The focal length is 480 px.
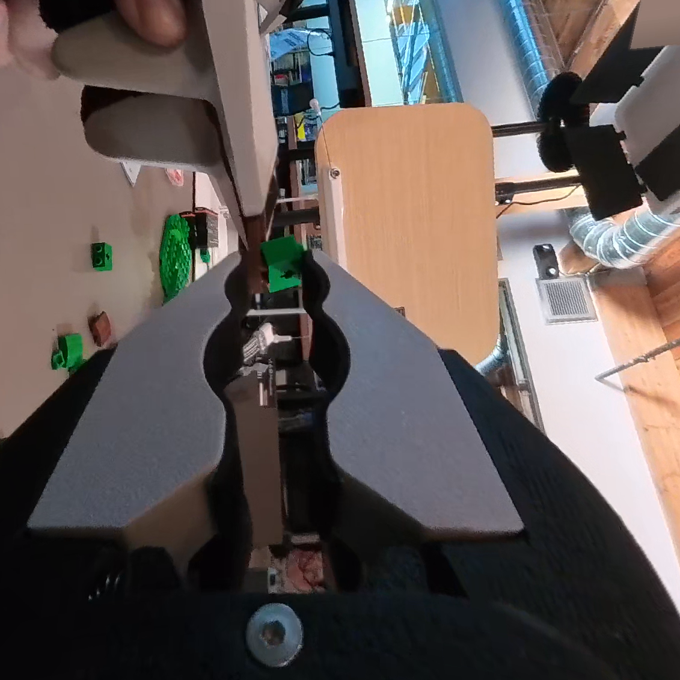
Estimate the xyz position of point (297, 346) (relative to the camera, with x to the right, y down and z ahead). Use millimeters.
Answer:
(-198, 17, 2040)

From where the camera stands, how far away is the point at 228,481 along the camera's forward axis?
7.5cm

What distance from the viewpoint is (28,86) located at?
0.22 meters

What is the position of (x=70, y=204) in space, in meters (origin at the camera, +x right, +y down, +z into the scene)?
(-0.157, -0.078, 0.255)

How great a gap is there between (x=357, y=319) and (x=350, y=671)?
6.5 centimetres

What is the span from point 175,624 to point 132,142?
15.3 centimetres

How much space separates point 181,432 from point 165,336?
0.085 feet

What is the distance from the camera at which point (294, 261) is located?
13.2 centimetres

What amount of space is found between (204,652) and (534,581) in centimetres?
3.9

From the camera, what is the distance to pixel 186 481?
0.228ft

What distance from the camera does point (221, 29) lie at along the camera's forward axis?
124 mm

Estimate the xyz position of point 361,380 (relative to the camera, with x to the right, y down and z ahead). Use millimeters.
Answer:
(3, 7, 90)

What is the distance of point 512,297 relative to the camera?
429.7 centimetres

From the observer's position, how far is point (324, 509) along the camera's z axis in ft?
0.26

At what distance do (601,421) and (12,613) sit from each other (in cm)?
446.1

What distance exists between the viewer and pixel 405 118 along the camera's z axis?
0.58 metres

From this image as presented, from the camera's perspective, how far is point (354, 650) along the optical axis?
52 mm
